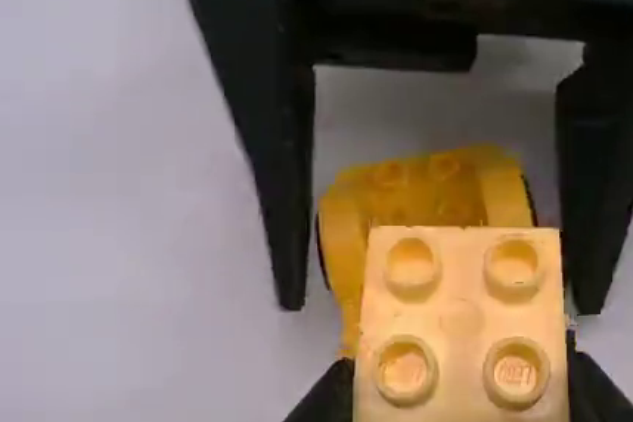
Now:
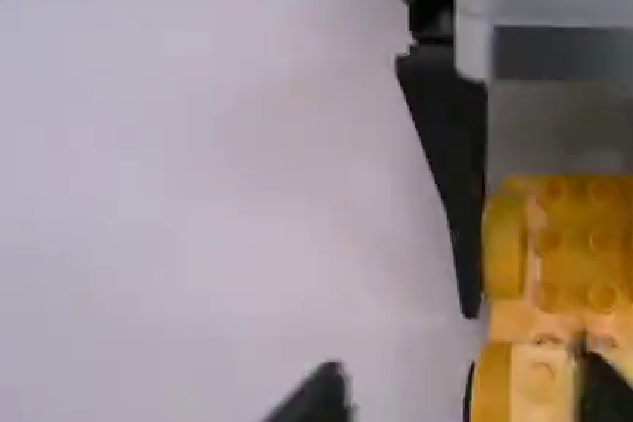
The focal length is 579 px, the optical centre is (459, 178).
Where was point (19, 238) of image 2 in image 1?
out of view
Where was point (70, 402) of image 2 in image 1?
out of view
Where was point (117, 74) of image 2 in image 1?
out of view
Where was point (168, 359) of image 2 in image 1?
out of view
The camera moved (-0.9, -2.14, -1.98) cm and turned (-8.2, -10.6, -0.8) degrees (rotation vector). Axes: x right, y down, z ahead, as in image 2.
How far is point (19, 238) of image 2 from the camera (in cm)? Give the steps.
Match in image 1: out of view, so can't triangulate
Estimated depth ≈ 24.7 cm
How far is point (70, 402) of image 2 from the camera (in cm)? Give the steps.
Match in image 1: out of view, so can't triangulate
Estimated depth ≈ 21.2 cm
